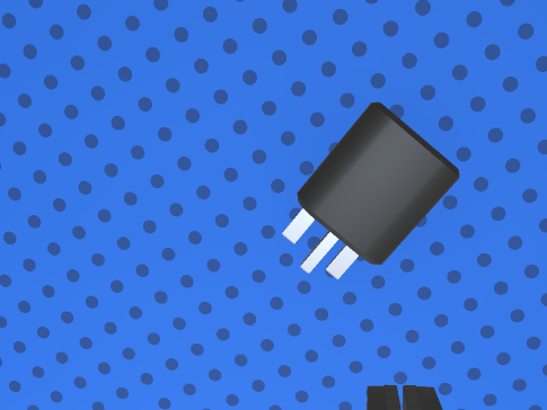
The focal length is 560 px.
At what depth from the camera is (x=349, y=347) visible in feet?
0.764

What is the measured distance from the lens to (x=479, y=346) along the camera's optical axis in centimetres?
22.3

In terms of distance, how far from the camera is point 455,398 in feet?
0.750

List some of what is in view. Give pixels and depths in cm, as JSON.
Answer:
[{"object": "charger", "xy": [371, 190], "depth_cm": 18.2}]

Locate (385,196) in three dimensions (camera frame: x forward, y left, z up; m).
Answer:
(0.182, -0.037, 0.003)

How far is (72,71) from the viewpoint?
0.233 metres

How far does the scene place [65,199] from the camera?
243 millimetres

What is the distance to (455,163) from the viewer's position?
0.700ft

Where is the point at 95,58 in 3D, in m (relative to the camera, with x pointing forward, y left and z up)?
(0.231, 0.069, 0.057)

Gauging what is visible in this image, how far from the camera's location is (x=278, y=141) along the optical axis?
224mm

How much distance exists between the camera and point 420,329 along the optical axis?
226 mm
